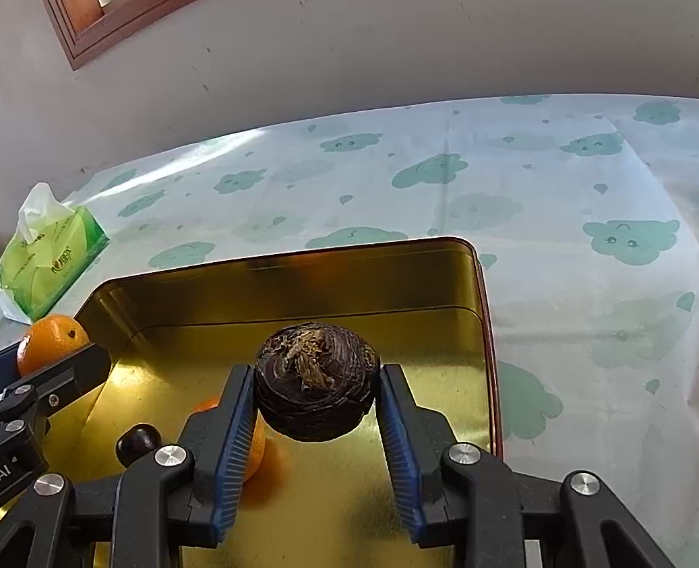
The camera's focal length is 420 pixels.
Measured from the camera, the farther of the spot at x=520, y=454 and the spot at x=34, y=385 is the spot at x=520, y=454.
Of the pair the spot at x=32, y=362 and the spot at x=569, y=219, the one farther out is the spot at x=569, y=219.
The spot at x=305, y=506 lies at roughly 15.8 cm from the camera.
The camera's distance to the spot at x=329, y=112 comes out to 61.0 cm.
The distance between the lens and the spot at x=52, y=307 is 33.7 cm.
